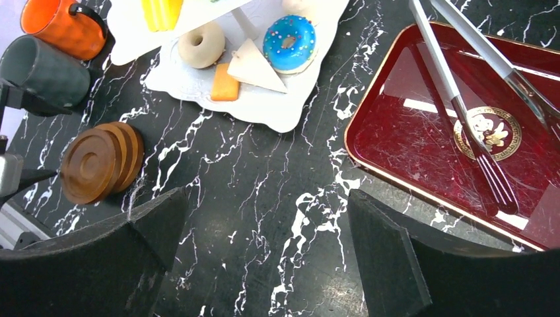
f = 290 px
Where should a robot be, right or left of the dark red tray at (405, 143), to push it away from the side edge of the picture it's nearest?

right

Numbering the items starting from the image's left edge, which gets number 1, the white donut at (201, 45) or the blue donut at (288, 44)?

the white donut

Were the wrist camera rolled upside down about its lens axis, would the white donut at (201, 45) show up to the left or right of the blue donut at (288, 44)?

right

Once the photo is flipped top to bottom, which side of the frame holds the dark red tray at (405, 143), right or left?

right

